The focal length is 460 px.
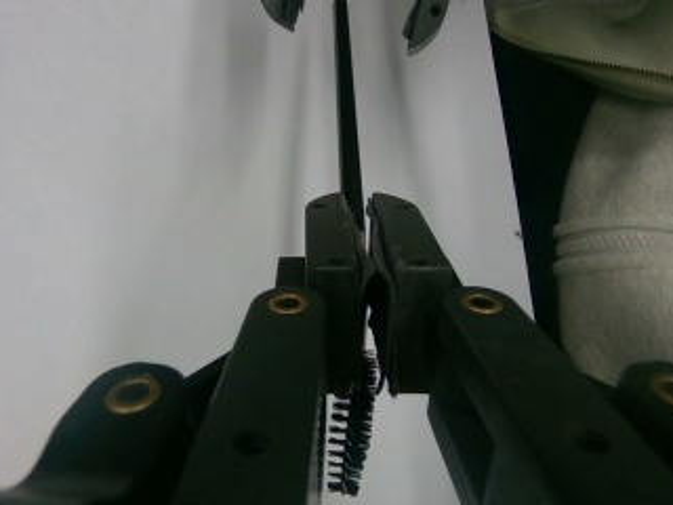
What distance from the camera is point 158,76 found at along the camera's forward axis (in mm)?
224

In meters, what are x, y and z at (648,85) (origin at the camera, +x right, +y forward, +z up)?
(0.154, 0.227, 0.083)

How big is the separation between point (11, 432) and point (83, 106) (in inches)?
5.85

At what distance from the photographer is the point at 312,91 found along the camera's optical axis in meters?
0.221

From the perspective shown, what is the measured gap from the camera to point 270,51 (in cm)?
22.8

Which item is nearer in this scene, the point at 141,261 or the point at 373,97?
the point at 141,261

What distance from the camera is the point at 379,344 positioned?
3.57 inches

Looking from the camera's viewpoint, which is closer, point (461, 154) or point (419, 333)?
point (419, 333)

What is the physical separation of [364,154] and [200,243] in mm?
84

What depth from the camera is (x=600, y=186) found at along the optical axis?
0.241 m

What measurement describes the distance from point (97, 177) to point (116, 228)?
28 mm

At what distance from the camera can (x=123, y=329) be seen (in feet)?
0.614

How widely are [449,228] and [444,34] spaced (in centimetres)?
10.4

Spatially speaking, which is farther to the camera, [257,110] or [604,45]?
[604,45]

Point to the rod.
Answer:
(345, 116)

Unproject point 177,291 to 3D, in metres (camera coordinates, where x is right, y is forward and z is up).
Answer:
(-0.067, 0.192, -0.017)

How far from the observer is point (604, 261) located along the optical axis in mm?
229

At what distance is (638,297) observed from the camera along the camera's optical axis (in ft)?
0.720
